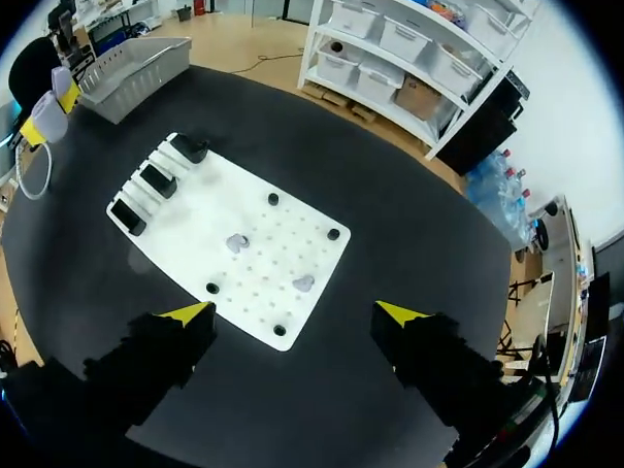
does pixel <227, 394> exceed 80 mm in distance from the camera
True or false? true
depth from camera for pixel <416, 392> approximately 214 mm
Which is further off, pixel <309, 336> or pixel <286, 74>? pixel <286, 74>
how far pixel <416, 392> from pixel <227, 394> approximately 240 mm
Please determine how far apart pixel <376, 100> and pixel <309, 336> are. approximately 1572 mm
